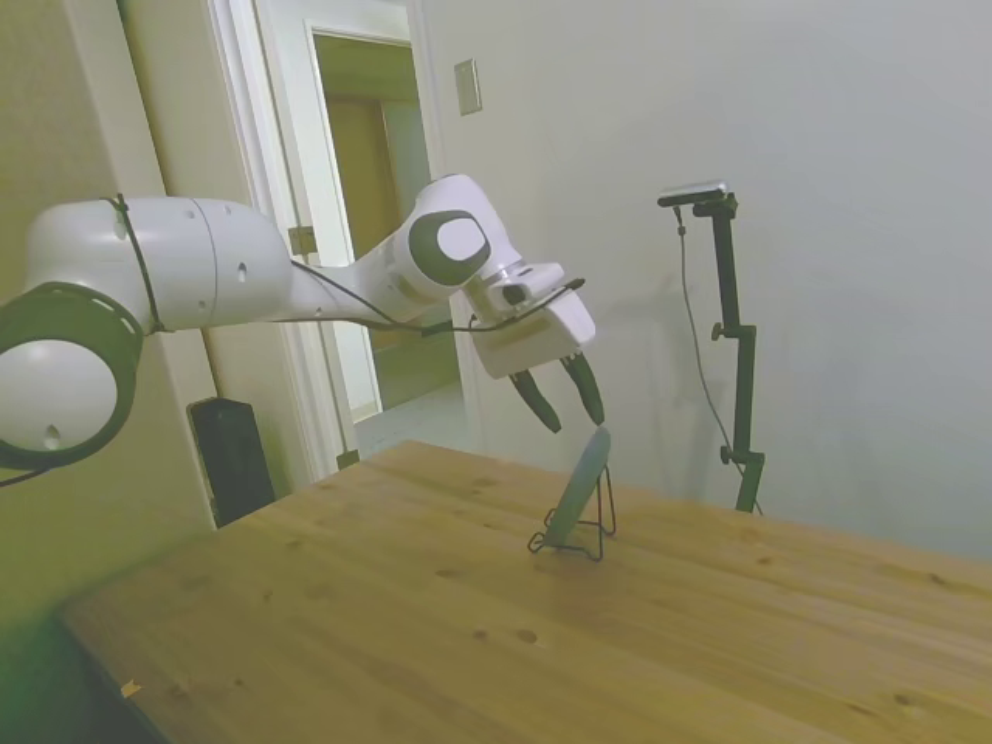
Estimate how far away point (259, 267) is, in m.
0.51
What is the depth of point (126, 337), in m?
0.42
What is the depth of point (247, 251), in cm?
49.7
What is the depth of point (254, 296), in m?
0.51
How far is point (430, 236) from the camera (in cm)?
64.5
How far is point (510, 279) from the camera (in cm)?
72.1
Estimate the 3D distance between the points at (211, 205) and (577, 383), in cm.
43.6
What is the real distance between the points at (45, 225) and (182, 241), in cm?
8.6
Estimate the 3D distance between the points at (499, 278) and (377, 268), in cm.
14.3
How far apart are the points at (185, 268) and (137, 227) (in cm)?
4.2
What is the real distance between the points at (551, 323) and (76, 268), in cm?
45.5
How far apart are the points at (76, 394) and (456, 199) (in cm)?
45.0
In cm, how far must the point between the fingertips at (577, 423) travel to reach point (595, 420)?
4.9
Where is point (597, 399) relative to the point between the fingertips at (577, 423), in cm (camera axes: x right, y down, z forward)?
1.9, -3.4, -4.3
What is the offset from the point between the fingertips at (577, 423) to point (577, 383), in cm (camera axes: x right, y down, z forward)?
-0.7, -5.4, -5.5
